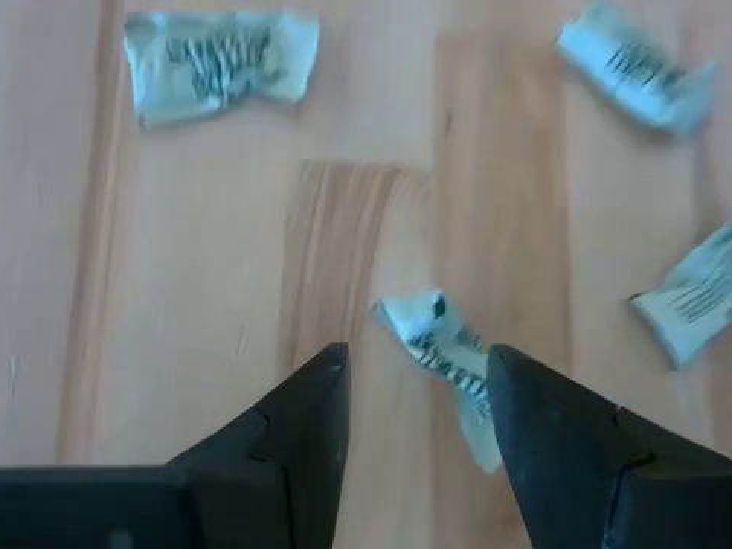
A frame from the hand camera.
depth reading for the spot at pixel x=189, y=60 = 0.15m.
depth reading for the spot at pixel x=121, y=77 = 0.15m.
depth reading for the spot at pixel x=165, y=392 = 0.13m.
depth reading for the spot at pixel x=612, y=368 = 0.15m.
